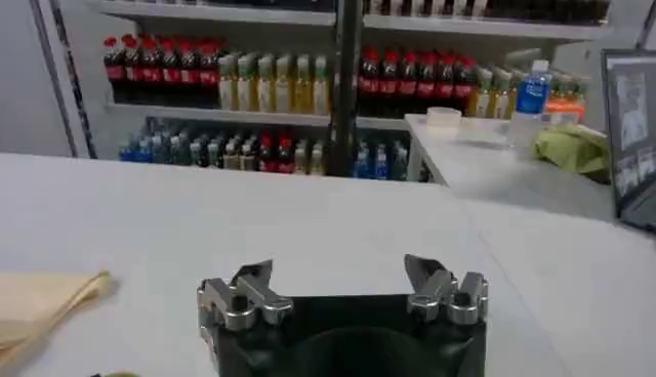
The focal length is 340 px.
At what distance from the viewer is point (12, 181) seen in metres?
0.525

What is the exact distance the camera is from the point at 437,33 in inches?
55.35

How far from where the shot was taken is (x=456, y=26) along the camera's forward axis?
3.835ft

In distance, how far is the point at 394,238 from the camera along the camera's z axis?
0.441m

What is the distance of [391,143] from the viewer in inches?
58.54

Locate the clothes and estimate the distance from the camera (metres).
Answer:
[41, 305], 0.302 metres

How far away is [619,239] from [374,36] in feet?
3.912

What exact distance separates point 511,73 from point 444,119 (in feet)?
1.597

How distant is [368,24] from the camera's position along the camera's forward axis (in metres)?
1.156

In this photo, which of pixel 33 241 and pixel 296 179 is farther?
pixel 296 179

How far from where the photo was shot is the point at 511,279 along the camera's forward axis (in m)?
0.380

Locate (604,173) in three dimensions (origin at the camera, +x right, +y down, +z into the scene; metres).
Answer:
(0.549, -0.043, 0.678)

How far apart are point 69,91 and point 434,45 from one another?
1956 mm

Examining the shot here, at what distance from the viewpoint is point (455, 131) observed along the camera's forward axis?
975 mm

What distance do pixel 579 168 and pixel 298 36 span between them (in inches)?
47.65

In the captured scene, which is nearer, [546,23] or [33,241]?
[33,241]

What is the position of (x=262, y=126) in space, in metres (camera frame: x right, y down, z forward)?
(-0.312, -0.309, 1.531)

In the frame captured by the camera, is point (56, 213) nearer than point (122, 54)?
Yes
